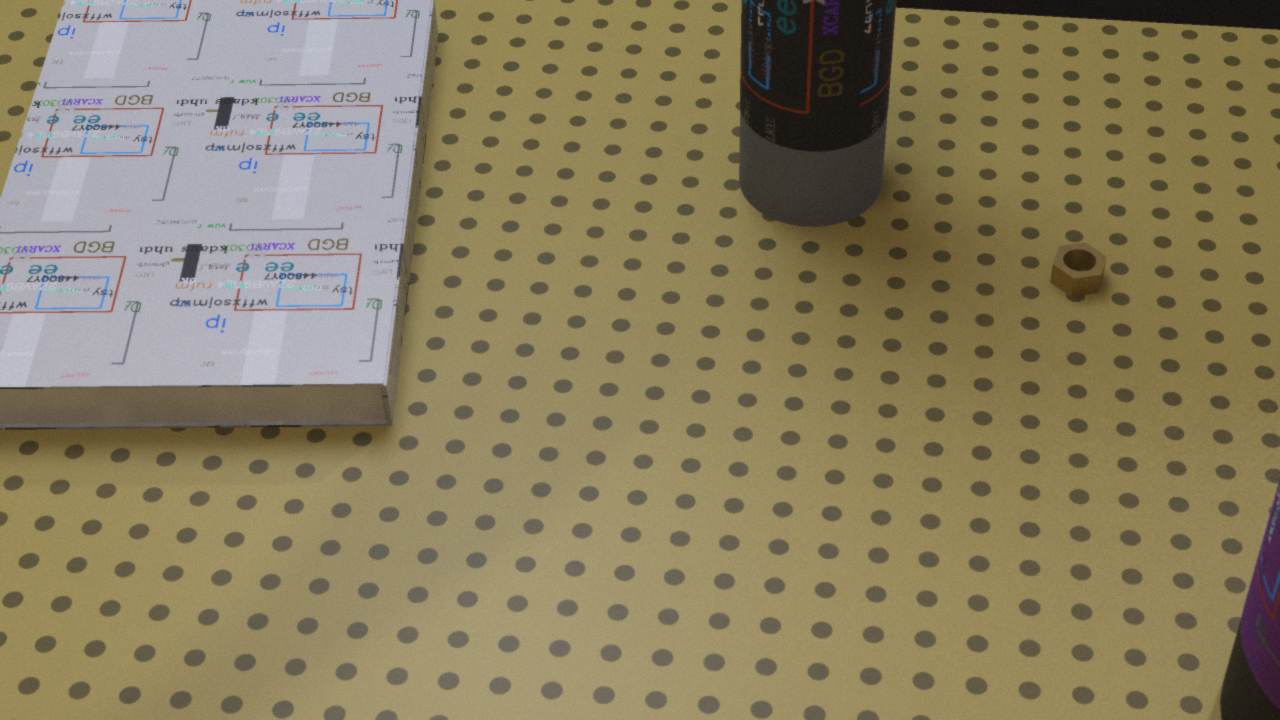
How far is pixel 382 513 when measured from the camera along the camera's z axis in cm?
79.0

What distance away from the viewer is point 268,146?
90.2 cm

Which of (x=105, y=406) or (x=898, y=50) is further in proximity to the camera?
(x=898, y=50)

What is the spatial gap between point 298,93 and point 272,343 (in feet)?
0.495

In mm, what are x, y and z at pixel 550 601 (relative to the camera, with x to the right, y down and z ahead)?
(-31, 84, 760)

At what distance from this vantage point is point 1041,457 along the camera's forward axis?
802 mm

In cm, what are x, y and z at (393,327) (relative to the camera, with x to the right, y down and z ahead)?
(-9.3, -1.2, 82.7)

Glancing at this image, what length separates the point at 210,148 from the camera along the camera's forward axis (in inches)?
35.51

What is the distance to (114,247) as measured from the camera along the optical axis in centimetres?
86.0

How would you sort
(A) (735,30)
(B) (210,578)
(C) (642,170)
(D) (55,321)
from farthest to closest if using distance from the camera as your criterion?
(A) (735,30) → (C) (642,170) → (D) (55,321) → (B) (210,578)

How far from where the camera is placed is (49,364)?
815 millimetres

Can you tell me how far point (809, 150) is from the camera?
86.6 cm

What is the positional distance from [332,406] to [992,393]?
9.79 inches

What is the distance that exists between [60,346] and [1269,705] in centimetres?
45.2

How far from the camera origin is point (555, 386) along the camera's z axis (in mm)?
833

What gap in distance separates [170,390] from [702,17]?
322mm

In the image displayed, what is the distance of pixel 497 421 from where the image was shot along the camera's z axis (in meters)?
0.821

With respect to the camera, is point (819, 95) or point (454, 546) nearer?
point (454, 546)

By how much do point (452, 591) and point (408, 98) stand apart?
0.251 meters

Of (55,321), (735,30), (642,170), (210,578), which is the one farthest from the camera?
(735,30)

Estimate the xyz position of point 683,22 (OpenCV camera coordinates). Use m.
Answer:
(0.020, -0.154, 0.994)

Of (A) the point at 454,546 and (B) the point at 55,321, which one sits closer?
(A) the point at 454,546

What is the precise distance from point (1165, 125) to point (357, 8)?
35.6cm
